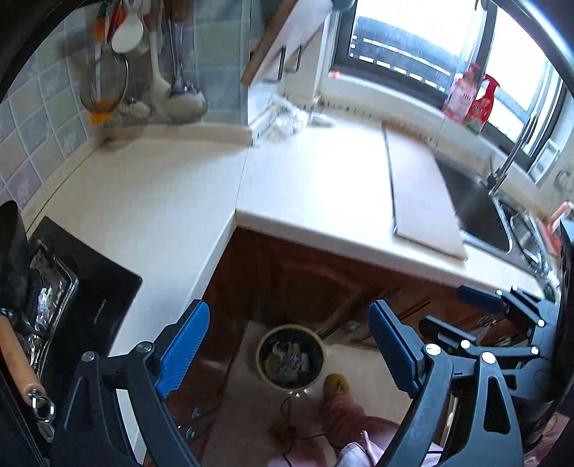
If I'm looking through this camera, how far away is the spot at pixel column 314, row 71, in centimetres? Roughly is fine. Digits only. 47
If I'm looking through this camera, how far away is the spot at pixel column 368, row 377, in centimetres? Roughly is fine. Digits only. 82
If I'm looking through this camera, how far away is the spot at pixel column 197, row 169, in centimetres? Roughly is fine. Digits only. 38
